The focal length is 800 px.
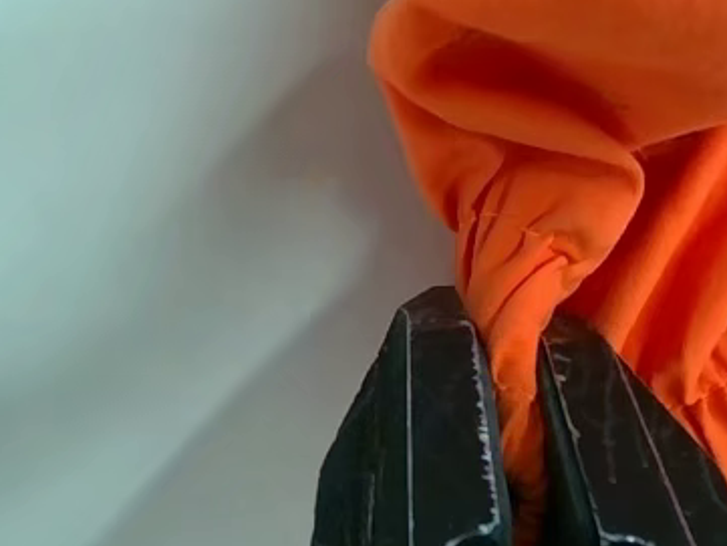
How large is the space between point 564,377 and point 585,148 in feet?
0.079

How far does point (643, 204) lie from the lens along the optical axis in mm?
95

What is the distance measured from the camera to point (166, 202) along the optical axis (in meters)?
0.102

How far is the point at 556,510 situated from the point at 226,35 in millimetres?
70

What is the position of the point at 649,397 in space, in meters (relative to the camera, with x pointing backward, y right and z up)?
(-0.070, 0.026, -0.011)

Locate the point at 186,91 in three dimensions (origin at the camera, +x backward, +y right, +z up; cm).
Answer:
(-10.1, -2.2, 2.3)

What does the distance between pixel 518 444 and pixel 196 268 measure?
0.169 ft

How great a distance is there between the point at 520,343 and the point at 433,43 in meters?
0.031

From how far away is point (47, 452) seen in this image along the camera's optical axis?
104 millimetres

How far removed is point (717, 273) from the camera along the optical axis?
0.310 feet

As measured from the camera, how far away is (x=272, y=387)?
111mm

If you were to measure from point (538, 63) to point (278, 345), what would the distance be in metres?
0.053

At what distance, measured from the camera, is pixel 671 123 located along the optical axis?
8.2 centimetres

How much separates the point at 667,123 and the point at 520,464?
0.039m

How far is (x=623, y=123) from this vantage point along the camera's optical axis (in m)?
0.082

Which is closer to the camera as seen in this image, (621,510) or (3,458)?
(621,510)

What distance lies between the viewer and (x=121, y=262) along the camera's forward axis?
102mm

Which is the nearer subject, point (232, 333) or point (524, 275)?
point (524, 275)

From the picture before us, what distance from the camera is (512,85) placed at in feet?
0.266

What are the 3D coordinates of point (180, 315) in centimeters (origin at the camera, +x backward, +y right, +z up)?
(-10.6, -2.4, -0.6)
